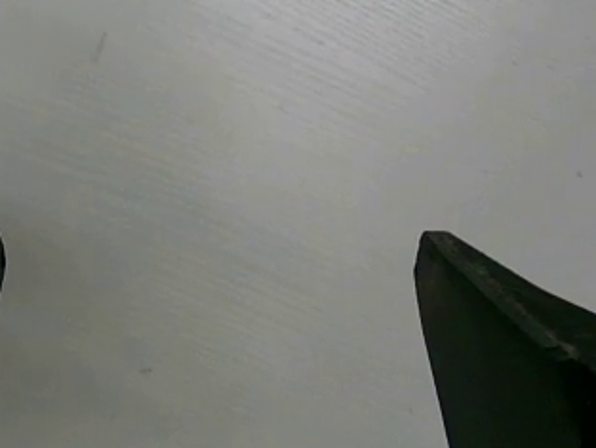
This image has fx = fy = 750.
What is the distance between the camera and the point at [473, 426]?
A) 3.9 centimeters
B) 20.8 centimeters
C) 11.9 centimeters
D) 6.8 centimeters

C

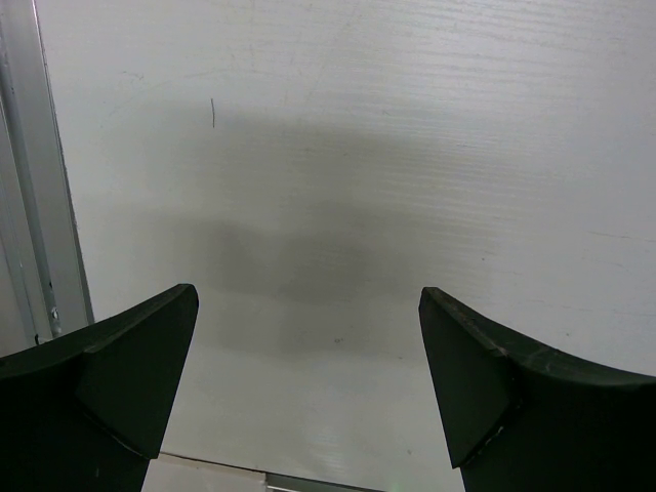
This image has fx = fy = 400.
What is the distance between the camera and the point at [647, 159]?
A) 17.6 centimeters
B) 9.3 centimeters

A

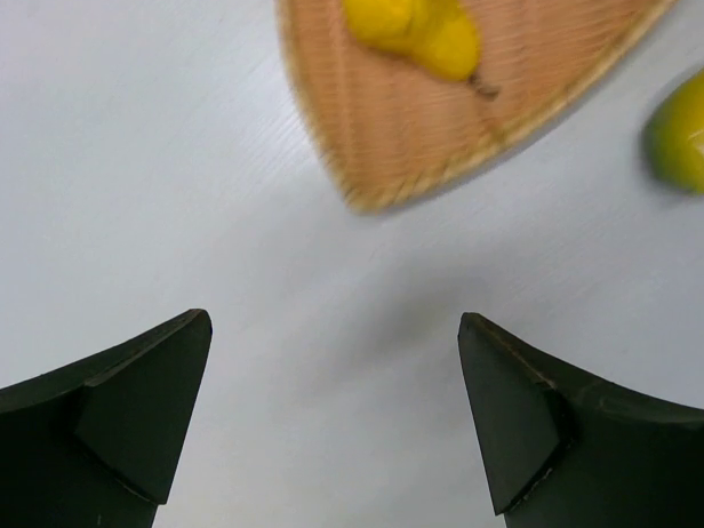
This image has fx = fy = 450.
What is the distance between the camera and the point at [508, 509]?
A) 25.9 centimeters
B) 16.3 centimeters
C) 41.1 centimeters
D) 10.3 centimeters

D

